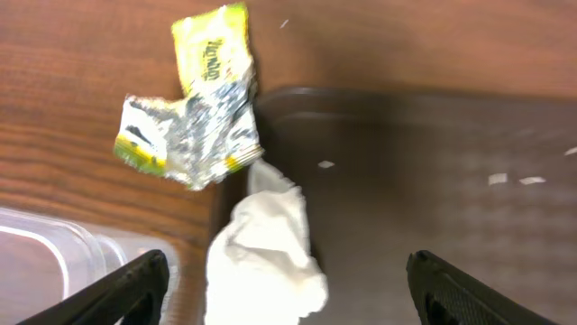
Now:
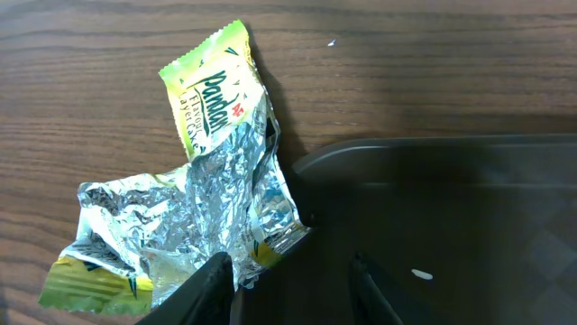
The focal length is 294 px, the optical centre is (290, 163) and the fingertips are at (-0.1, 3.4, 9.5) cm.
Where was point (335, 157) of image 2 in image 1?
[283, 96]
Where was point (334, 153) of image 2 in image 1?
[282, 94]
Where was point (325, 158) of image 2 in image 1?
[277, 97]
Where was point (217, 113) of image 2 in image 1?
[212, 71]
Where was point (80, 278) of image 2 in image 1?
[128, 148]
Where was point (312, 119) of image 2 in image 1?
[269, 72]
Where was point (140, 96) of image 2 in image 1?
[132, 42]
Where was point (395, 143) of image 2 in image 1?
[321, 89]
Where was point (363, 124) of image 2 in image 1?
[303, 77]
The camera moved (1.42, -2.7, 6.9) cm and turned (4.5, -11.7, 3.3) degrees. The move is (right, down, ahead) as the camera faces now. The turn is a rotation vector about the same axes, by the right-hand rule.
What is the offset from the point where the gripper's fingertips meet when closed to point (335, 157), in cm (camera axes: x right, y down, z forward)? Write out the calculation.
In image 1: (283, 96)
Lens distortion: small
Corrected for the turn = (283, 96) rotated by (-4.5, 11.7, -3.3) degrees = (340, 118)
Parallax in y = 118 − 157 = -39 px
Pixels from centre = 118 − 163 = -45 px
Depth = (focal length × move down − pixels from centre × move ahead) / parallax = (294 × (-2.7) − (-45) × 6.9) / (-39) = (-793.8 − (-310.5)) / (-39) = -483.3 / (-39) = 12.4 cm
Right of the camera = (x − centre x) × depth / focal length = (335 − 290) × 12.4 / 294 = 1.9 cm
Down from the camera = (y − centre y) × depth / focal length = (157 − 163) × 12.4 / 294 = -0.3 cm
Offset = (right, down, depth) − fingertips = (1.9, -0.3, 12.4) − (-0.1, 3.4, 9.5) = (2.0, -3.7, 2.9) cm
Would the fingertips close on that exact spot? no
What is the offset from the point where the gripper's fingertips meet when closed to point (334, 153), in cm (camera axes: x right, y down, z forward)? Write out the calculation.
In image 1: (282, 94)
Lens distortion: small
Corrected for the turn = (282, 94) rotated by (-4.5, 11.7, -3.3) degrees = (339, 116)
Parallax in y = 116 − 153 = -37 px
Pixels from centre = 116 − 163 = -47 px
Depth = (focal length × move down − pixels from centre × move ahead) / parallax = (294 × (-2.7) − (-47) × 6.9) / (-37) = (-793.8 − (-324.3)) / (-37) = -469.5 / (-37) = 12.7 cm
Right of the camera = (x − centre x) × depth / focal length = (334 − 290) × 12.7 / 294 = 1.9 cm
Down from the camera = (y − centre y) × depth / focal length = (153 − 163) × 12.7 / 294 = -0.4 cm
Offset = (right, down, depth) − fingertips = (1.9, -0.4, 12.7) − (-0.1, 3.4, 9.5) = (2.0, -3.8, 3.2) cm
Would the fingertips close on that exact spot? no
